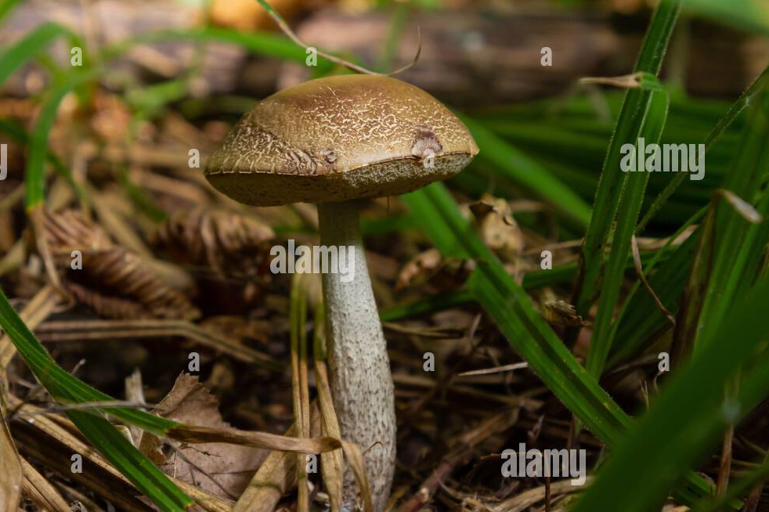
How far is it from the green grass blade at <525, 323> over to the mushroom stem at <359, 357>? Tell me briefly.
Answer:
I'd say 4 centimeters.
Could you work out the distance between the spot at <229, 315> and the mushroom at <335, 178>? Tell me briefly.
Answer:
Close to 11 centimeters.
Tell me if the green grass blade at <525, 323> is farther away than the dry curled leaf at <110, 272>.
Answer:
Nope
